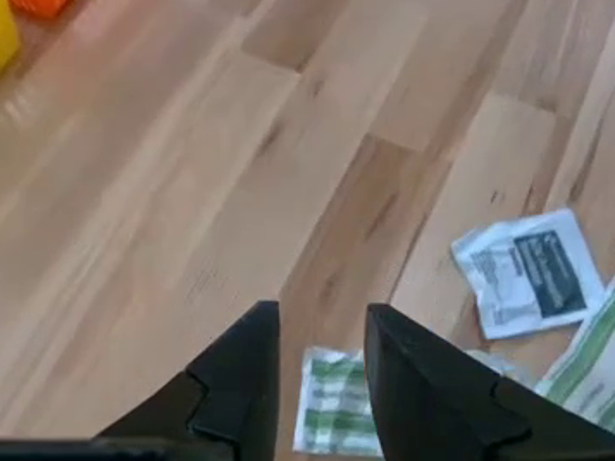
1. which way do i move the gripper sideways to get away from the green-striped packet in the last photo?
Left.
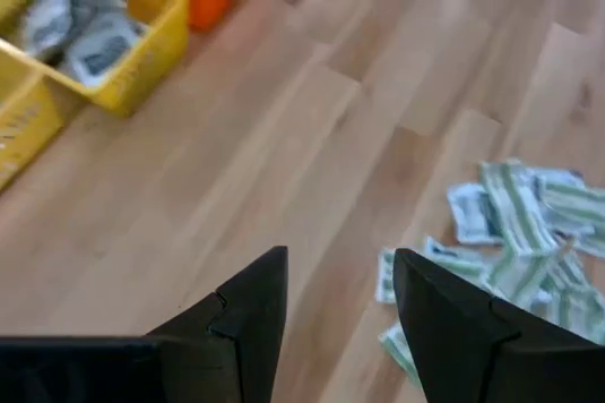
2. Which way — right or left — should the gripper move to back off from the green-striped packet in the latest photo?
Left.
